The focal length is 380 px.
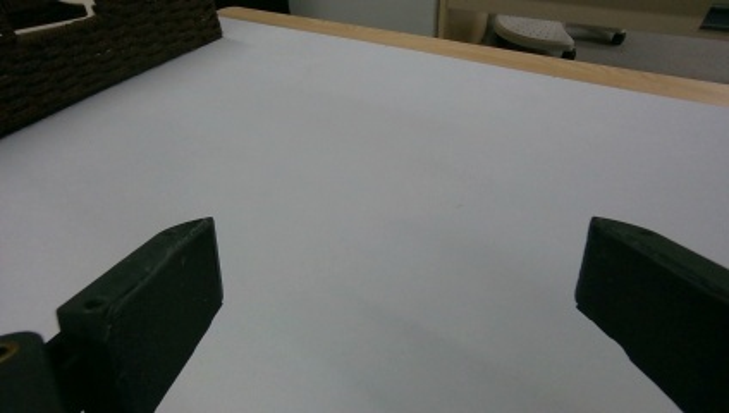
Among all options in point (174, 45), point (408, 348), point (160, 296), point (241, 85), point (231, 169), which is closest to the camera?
point (160, 296)

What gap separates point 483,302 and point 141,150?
31.2cm

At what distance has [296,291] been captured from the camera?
21.7 cm

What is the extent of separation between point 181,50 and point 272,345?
1.429ft

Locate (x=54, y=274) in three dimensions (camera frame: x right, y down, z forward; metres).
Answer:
(-0.199, 0.044, 0.238)

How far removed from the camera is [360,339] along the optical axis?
0.635ft

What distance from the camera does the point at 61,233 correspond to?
265mm

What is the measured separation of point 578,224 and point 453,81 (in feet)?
0.686

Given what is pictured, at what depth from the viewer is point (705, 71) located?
1.512 m

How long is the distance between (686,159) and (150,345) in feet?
1.158

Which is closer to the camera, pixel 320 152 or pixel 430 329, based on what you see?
pixel 430 329

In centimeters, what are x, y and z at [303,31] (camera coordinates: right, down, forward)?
(-8.4, -24.3, 52.0)

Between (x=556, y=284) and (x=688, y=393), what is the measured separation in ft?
0.483

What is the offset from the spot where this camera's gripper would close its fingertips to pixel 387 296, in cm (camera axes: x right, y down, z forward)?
(0.5, 4.4, 9.8)

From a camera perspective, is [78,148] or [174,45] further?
[174,45]

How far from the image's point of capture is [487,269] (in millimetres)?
218

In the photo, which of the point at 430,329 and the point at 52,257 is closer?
the point at 430,329

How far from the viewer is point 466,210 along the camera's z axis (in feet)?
0.833

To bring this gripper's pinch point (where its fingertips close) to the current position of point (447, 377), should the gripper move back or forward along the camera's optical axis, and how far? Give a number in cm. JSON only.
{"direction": "forward", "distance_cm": 6.4}

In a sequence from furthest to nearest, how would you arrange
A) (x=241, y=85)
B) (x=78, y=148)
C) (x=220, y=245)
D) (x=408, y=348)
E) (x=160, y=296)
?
(x=241, y=85), (x=78, y=148), (x=220, y=245), (x=408, y=348), (x=160, y=296)

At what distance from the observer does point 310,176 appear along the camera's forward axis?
11.48 inches

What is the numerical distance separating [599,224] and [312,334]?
0.153 meters

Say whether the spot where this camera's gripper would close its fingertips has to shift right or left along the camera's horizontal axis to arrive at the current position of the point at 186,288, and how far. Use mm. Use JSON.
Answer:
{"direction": "left", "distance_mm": 45}

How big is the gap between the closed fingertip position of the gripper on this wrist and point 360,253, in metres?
0.124

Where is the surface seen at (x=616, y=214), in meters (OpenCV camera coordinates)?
(0.165, 0.005, 0.242)

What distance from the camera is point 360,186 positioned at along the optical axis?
0.279m

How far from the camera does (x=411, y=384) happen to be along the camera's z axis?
0.176 m
